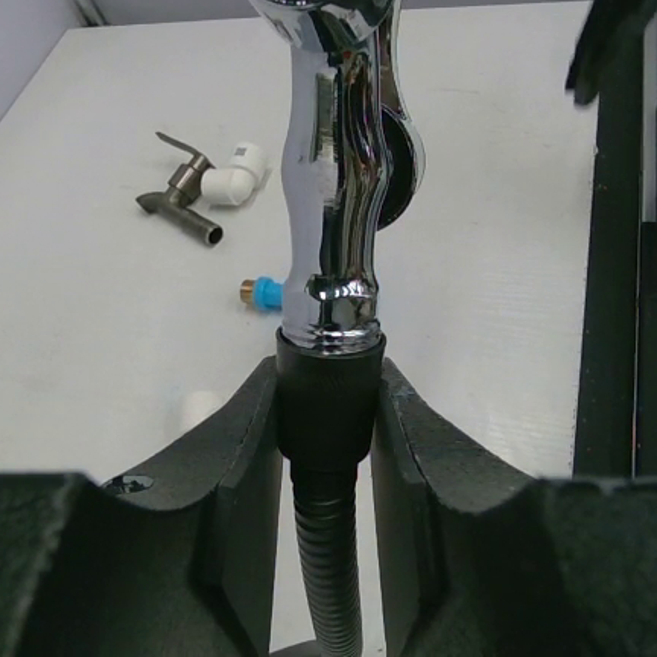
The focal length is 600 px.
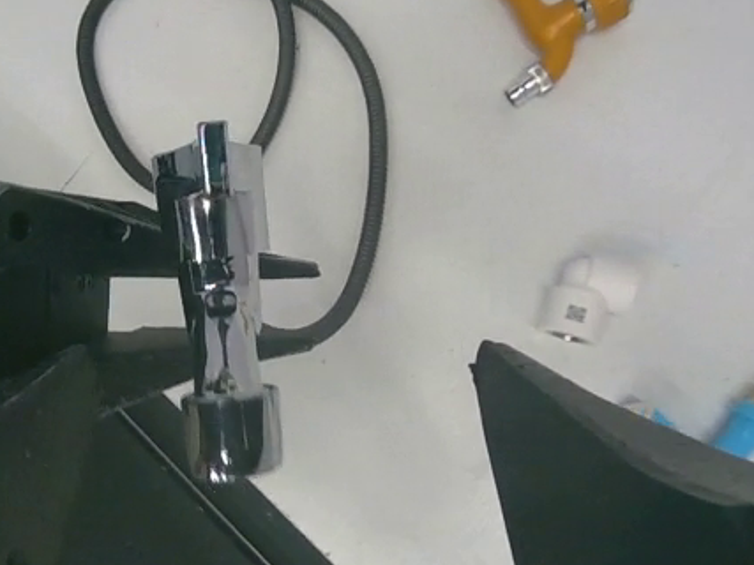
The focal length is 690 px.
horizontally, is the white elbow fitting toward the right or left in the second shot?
right
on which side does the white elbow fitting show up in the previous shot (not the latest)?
left
